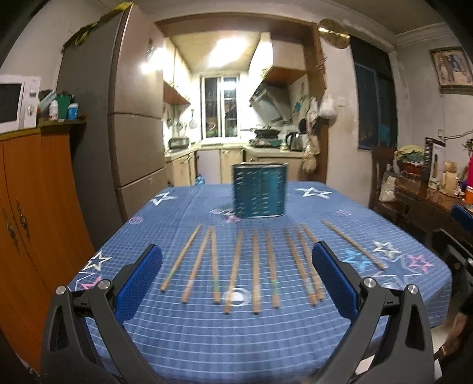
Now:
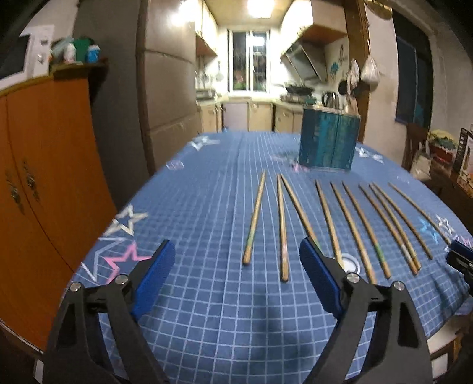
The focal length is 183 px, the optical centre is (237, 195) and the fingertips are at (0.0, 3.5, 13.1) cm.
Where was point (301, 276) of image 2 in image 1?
[196, 301]
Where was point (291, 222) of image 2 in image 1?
[203, 265]
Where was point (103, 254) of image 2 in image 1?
[80, 281]
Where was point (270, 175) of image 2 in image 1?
[203, 227]
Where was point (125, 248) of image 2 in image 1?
[94, 279]
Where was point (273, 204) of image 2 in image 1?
[195, 252]
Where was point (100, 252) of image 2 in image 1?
[78, 280]
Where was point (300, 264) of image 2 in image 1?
[197, 293]
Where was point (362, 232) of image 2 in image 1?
[265, 271]
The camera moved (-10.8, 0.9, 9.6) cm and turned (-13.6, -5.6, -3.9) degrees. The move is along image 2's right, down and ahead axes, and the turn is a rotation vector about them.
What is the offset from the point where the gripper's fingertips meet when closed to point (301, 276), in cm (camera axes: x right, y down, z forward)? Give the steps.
In image 1: (196, 301)
Lens distortion: too large to triangulate
Estimated depth ≈ 16.4 cm
Right of the camera ≈ 6.5 cm
Down from the camera ≈ 8.2 cm
From the fingertips = (right, down, depth) - fingertips = (6.5, 8.2, 16.4) - (0.0, 3.5, 13.1) = (6.5, 4.7, 3.3) cm
Would the fingertips close on that exact spot? no
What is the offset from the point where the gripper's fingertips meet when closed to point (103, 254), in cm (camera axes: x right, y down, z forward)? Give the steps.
In image 1: (80, 281)
Lens distortion: too large to triangulate
Estimated depth ≈ 17.9 cm
Right of the camera ≈ -17.4 cm
Down from the camera ≈ 7.7 cm
From the fingertips = (right, down, depth) - fingertips = (-17.4, 7.7, 17.9) - (0.0, 3.5, 13.1) = (-17.4, 4.2, 4.8) cm
Would the fingertips close on that exact spot? no
